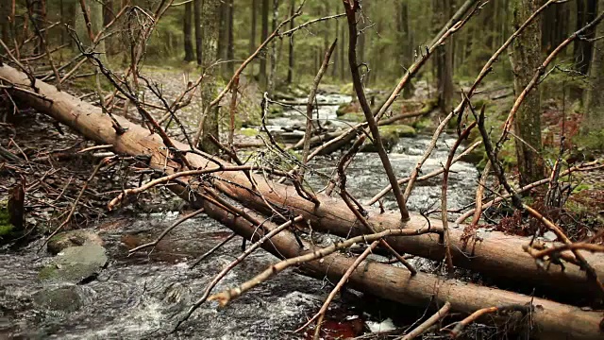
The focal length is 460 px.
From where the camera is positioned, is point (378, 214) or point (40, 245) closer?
point (378, 214)

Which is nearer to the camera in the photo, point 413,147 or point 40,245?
point 40,245

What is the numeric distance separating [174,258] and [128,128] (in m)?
2.24

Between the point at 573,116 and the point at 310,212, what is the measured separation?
10.5m

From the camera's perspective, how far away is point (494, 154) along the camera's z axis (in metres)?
3.46

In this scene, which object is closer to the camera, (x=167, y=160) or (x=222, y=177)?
(x=167, y=160)

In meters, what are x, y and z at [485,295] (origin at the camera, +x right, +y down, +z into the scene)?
(1.40, 0.96, 3.50)

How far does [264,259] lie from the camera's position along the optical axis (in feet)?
18.9

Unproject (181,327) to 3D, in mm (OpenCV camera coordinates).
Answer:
(-1094, 1428, 4160)

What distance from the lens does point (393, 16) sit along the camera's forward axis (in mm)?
36812

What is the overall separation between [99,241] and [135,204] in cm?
167

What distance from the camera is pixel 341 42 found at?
150 feet

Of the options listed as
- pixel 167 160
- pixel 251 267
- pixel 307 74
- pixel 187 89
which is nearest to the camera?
pixel 167 160

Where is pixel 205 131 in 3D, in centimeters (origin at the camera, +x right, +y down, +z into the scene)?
(-182, -72, 862)

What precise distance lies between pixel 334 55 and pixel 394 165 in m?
38.9

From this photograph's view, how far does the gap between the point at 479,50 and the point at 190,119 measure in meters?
17.5

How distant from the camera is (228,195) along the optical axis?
5168 millimetres

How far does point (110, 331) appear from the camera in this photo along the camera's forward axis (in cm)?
406

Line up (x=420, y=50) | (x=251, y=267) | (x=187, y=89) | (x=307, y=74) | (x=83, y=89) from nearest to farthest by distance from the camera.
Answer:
(x=420, y=50) < (x=251, y=267) < (x=187, y=89) < (x=83, y=89) < (x=307, y=74)

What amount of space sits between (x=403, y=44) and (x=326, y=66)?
28.1m

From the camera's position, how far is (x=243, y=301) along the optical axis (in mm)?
4711

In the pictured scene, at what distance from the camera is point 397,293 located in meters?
3.90

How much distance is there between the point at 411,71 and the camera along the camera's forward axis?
4.04 metres
